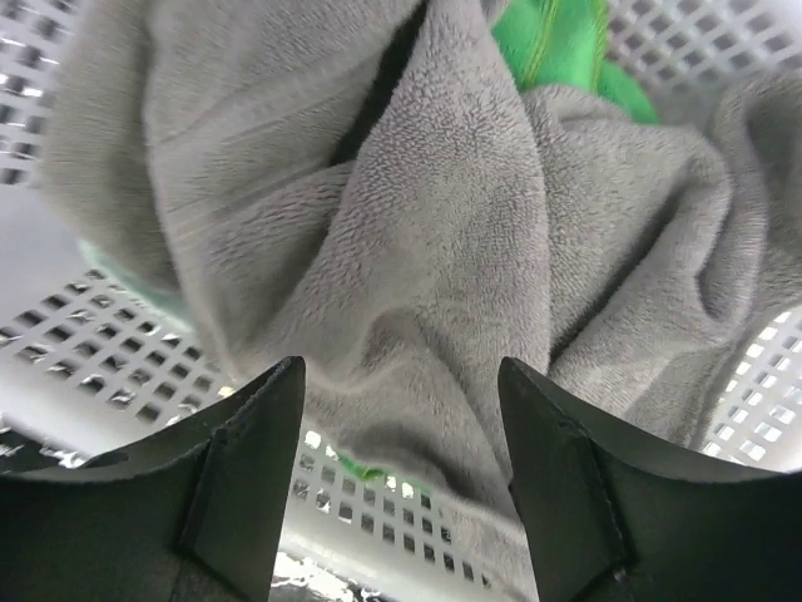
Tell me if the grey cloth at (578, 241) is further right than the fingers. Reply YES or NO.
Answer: YES.
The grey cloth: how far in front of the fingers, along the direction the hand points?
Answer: Estimated 1.8 in.
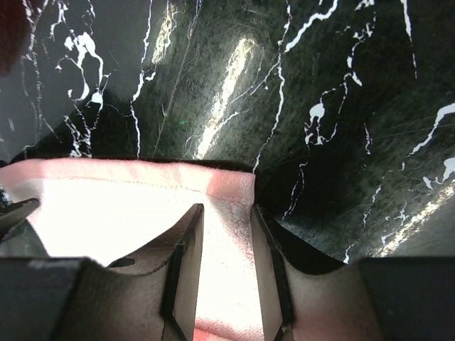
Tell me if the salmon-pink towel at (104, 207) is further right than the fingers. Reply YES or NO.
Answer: NO.
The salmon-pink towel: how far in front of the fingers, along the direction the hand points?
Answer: Estimated 1.3 in.
